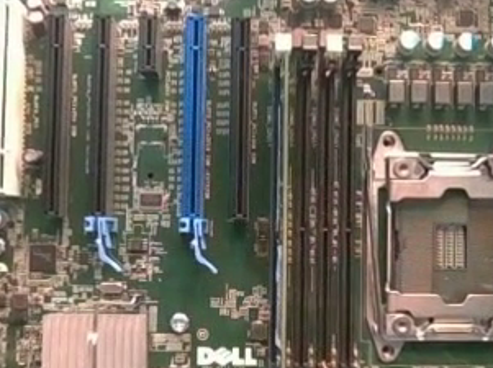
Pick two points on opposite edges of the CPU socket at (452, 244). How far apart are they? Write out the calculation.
Physical size ≈ 8.4 cm
Opposite edges: (452, 154), (452, 341)
Apparent size = 341 - 154 = 187 px
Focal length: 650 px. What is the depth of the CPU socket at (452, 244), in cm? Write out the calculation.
Distance from the camera = focal length * physical size / apparent size = 650 * 8.4 / 187 = 29.2 cm
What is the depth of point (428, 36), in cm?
28.9
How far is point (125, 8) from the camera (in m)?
0.29
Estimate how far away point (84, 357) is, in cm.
27.8
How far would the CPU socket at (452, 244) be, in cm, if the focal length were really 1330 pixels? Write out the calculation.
Distance from the camera = focal length * physical size / apparent size = 1330 * 8.4 / 187 = 59.7 cm
